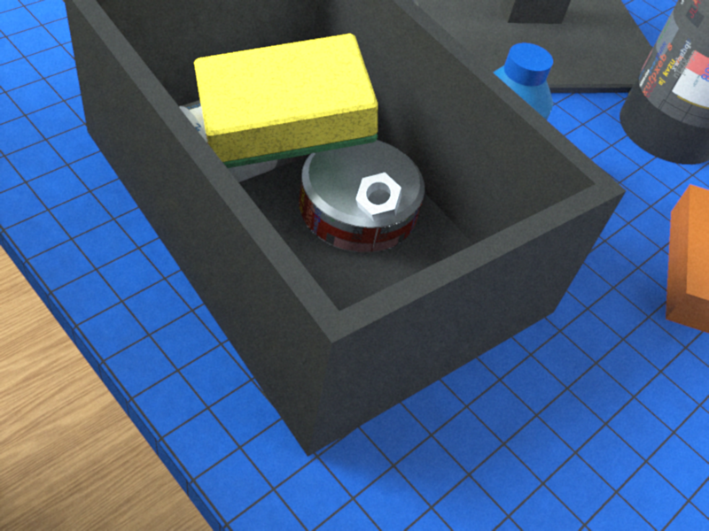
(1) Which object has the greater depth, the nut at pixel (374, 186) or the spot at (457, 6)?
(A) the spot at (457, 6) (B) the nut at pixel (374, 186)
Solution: A
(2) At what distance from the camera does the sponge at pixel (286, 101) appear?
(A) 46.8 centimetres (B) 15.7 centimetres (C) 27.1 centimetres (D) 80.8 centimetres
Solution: A
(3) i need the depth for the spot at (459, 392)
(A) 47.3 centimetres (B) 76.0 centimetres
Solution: A
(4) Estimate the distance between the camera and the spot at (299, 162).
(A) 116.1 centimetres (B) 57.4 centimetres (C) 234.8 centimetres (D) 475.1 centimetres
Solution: B
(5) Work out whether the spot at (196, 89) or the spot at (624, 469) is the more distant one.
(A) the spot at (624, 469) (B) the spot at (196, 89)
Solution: B
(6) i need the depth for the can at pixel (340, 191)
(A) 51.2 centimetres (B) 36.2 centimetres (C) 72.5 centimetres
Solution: A
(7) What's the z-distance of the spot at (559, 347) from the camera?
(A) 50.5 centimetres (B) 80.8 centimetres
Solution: A
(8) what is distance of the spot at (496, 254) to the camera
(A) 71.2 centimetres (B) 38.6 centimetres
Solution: B
